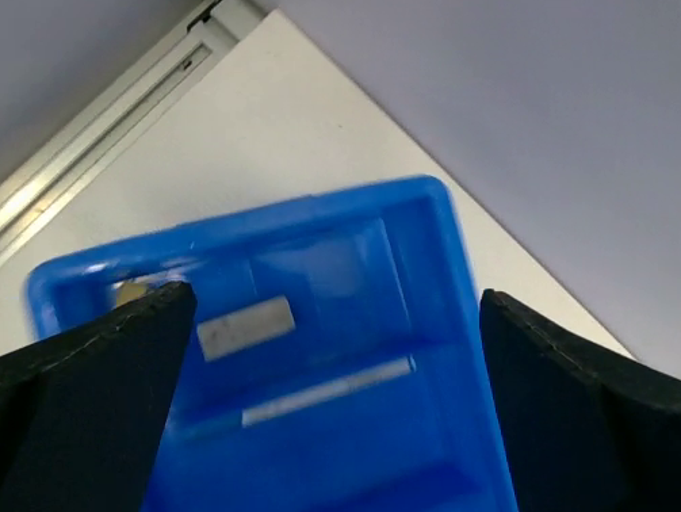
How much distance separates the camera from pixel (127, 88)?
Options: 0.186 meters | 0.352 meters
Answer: 0.352 meters
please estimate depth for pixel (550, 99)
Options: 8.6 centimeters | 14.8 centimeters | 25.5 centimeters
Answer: 25.5 centimeters
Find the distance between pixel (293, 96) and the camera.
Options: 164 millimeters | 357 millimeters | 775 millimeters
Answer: 357 millimeters
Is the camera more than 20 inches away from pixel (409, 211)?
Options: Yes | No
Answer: No
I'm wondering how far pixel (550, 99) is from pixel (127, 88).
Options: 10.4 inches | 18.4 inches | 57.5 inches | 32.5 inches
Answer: 10.4 inches
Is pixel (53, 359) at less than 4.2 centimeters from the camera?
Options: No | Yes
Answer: No
